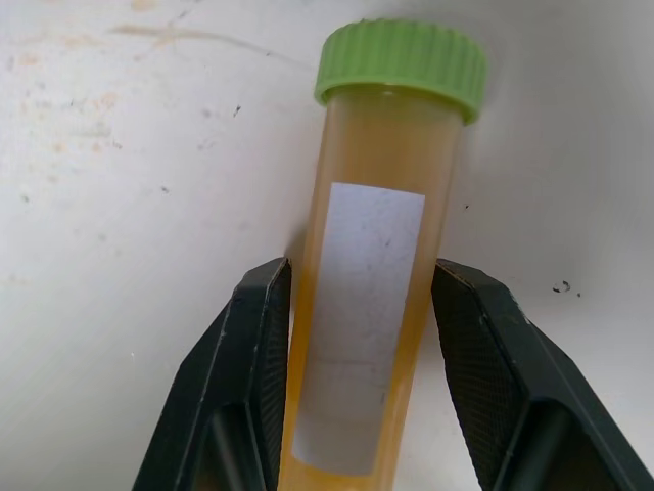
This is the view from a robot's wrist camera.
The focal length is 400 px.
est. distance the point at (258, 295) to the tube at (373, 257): 2.4 centimeters
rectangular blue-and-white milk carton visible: no
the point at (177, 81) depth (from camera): 10.4 centimeters
